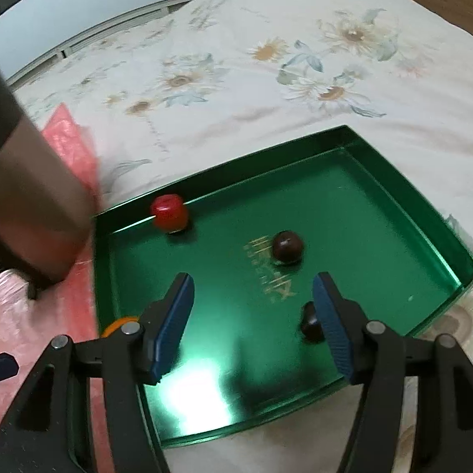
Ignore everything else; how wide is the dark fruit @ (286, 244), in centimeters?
2.5 centimeters
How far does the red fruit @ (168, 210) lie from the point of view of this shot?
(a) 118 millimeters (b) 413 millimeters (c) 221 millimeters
(c) 221 millimeters
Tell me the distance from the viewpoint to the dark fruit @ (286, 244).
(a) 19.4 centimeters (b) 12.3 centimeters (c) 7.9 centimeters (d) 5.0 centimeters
(a) 19.4 centimeters
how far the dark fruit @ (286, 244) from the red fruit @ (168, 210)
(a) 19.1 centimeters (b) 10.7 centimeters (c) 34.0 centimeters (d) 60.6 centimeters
(b) 10.7 centimeters
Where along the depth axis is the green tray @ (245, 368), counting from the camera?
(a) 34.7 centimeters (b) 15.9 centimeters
(b) 15.9 centimeters
